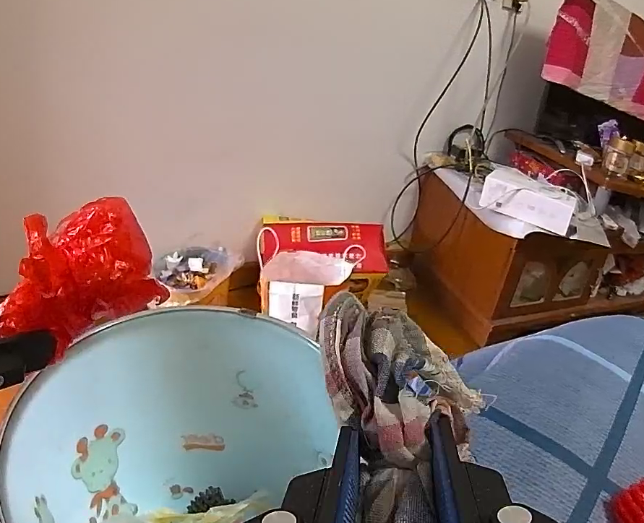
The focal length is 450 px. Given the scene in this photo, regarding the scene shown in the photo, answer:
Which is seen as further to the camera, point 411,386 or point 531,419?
point 531,419

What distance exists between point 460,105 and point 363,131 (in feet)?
1.16

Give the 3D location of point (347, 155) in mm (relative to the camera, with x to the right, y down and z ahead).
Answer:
(72, -330, 1366)

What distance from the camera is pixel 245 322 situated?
0.31m

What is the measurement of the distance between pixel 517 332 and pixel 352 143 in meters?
0.78

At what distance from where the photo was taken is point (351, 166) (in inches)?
54.71

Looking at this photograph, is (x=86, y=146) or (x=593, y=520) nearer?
(x=593, y=520)

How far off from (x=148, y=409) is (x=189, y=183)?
1028 millimetres

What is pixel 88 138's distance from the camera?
3.579ft

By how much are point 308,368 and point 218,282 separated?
34.18 inches

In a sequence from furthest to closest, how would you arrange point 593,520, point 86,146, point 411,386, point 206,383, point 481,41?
point 481,41
point 86,146
point 206,383
point 593,520
point 411,386

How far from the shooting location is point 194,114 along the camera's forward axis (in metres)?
1.17

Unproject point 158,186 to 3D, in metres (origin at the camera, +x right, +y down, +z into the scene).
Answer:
(-0.475, -0.227, 1.228)

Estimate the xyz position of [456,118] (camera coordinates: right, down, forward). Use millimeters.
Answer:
(432, -492, 1400)

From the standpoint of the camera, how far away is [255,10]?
1075mm

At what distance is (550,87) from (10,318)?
1.49 m

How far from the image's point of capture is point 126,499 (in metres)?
0.32

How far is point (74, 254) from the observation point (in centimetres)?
16.6

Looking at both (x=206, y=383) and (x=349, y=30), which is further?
(x=349, y=30)

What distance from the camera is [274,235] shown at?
1216mm

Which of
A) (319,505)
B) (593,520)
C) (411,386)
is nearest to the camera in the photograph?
(319,505)

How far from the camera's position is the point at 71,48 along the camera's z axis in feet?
3.13

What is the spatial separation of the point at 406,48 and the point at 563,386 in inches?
48.81
